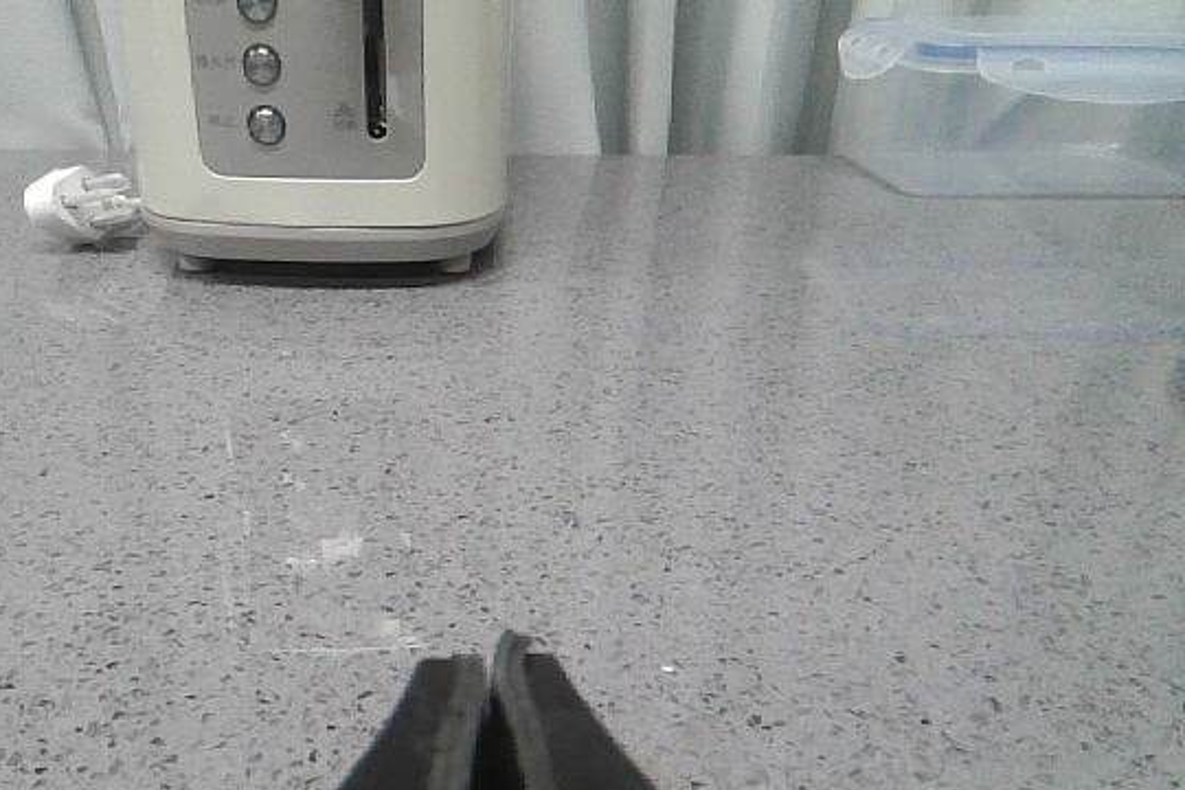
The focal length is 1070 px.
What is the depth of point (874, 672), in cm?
22.5
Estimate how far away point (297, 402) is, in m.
0.336
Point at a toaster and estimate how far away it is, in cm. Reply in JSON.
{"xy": [310, 130], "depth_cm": 39.3}
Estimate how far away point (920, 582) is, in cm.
25.4
